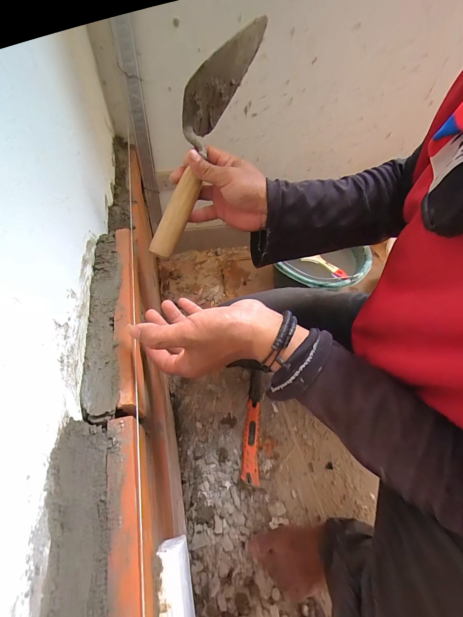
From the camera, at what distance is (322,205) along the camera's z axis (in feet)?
1.144

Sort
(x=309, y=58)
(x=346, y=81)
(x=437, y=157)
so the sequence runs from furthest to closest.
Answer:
1. (x=346, y=81)
2. (x=309, y=58)
3. (x=437, y=157)

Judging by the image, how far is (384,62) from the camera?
0.604 metres

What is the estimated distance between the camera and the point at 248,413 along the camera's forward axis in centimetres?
60.6

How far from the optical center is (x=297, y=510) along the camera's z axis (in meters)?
0.526

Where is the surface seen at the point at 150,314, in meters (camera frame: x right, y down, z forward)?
(-0.087, 0.006, 0.298)

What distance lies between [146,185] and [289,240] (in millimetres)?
423

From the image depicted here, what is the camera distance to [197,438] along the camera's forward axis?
57.8cm

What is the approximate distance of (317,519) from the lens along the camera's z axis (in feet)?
1.682

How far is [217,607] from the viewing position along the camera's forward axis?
439 mm

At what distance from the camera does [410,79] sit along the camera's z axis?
25.26 inches

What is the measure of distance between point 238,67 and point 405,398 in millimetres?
429

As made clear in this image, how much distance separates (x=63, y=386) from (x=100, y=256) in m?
0.164

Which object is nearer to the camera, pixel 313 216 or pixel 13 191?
pixel 313 216

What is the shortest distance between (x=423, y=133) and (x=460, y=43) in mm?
173

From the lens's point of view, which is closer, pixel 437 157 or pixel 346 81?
pixel 437 157

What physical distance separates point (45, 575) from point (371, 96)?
0.925 metres

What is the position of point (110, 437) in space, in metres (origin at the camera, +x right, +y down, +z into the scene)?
(-0.093, 0.099, 0.212)

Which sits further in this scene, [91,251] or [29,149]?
[29,149]

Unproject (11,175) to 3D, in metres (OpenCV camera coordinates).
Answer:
(-0.302, -0.183, 0.378)

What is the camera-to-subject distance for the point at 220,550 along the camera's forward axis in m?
0.476

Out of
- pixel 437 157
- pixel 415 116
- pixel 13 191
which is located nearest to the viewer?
pixel 437 157

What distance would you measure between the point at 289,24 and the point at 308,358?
2.085 feet
